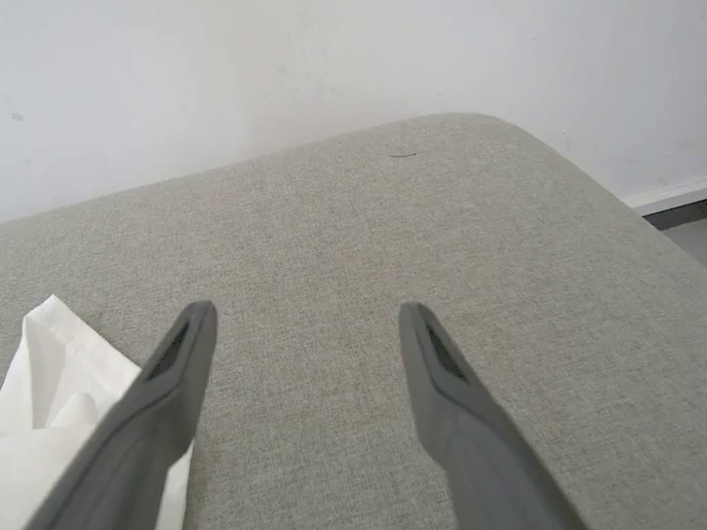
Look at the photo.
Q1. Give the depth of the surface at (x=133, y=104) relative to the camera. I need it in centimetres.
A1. 46.3 centimetres

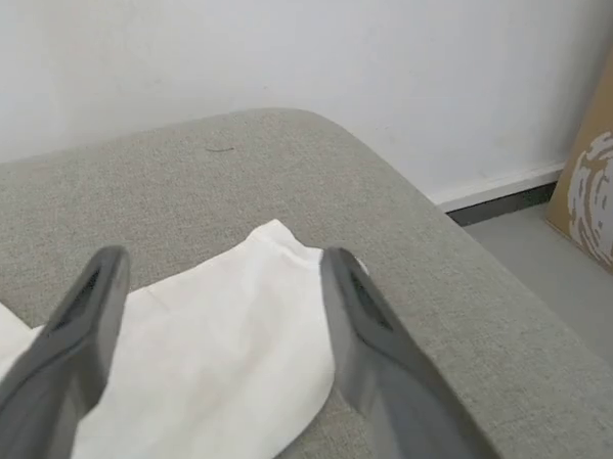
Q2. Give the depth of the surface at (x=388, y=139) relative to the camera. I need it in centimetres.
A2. 68.6 centimetres

